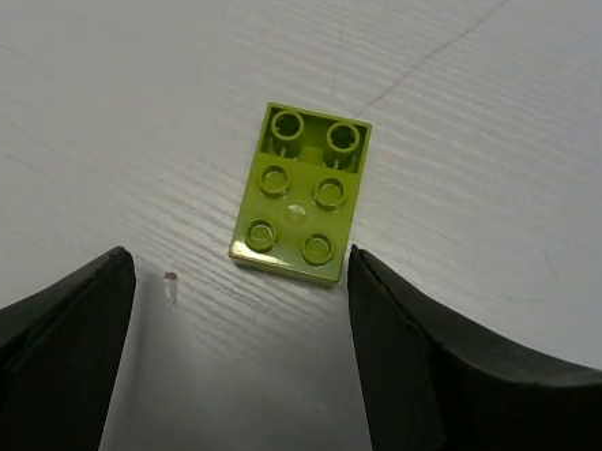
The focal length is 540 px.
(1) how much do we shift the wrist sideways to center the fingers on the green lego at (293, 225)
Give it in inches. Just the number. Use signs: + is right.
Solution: 0.6
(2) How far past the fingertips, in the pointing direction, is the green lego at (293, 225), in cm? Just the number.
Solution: 0.9
